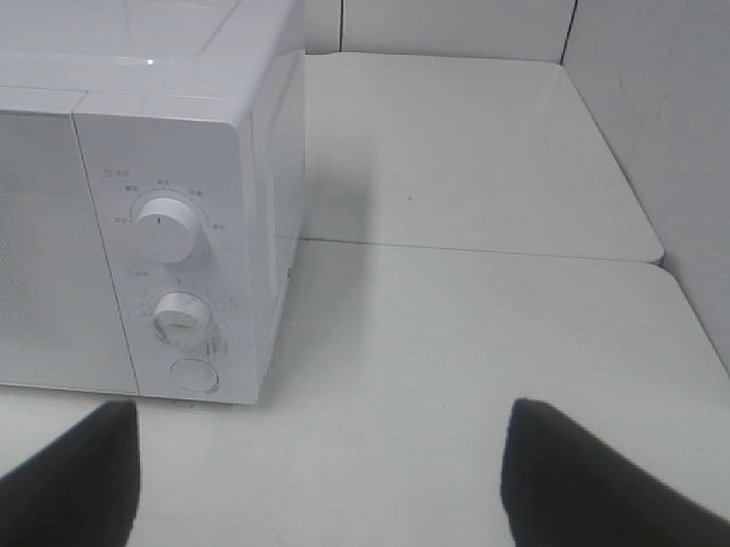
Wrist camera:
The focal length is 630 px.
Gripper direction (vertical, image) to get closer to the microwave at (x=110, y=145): up.
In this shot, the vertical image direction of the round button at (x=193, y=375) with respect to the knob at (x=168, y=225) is down.
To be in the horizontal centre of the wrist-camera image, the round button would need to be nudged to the right.
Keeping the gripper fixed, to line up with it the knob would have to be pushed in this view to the right.
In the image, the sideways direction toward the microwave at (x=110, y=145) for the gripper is left.
